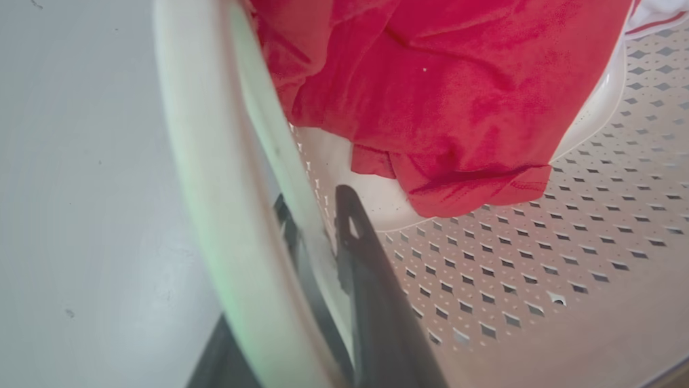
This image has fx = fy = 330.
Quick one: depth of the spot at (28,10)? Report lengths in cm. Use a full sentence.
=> The distance from the camera to the spot at (28,10) comes out to 33.1 centimetres.
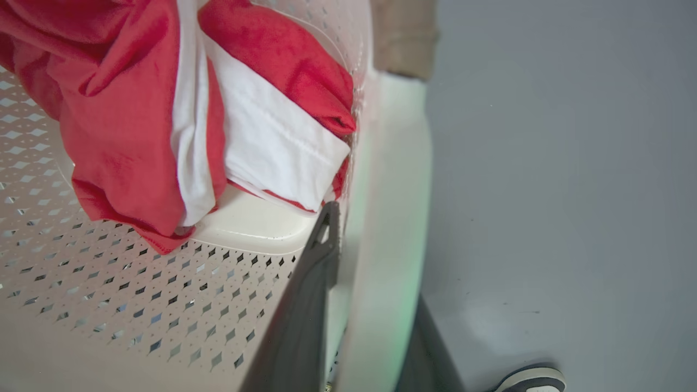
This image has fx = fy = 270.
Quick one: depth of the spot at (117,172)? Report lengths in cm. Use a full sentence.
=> The distance from the camera to the spot at (117,172) comes out to 18.2 centimetres.
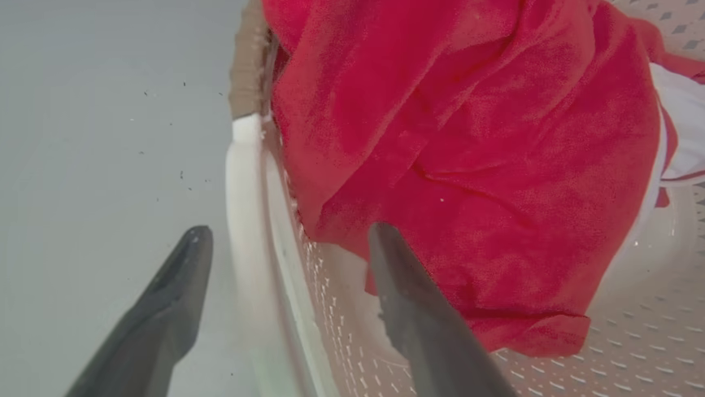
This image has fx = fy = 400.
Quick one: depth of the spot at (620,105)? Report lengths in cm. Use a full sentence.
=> The distance from the camera to the spot at (620,105) comes out to 22.2 centimetres.
